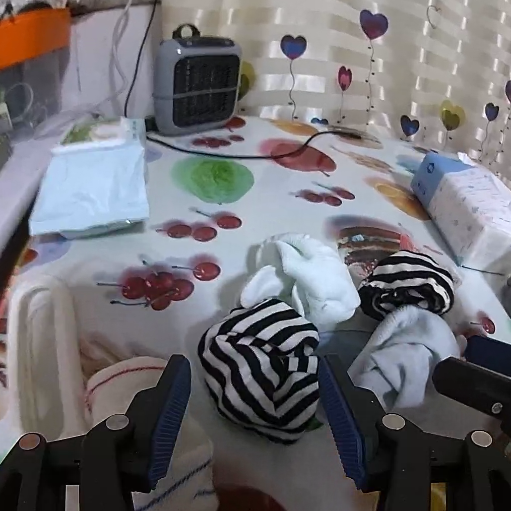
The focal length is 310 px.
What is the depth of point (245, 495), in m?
0.125
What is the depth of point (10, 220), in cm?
24.3
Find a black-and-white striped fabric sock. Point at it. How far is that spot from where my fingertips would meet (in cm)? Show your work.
Where the fingertips would meet: pixel (251, 362), depth ≈ 13.1 cm
Black-and-white striped fabric sock: pixel (260, 365), depth ≈ 13.9 cm
Ahead = object depth − fingertip depth = 13.9 − 13.1 = 0.8 cm
Right of the fingertips ≈ 0.4 cm
Down from the fingertips ≈ 0.4 cm
Straight-line distance = √(ahead² + right² + down²) = √(0.8² + 0.4² + 0.4²) = 1.0 cm
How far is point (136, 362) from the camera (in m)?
0.124
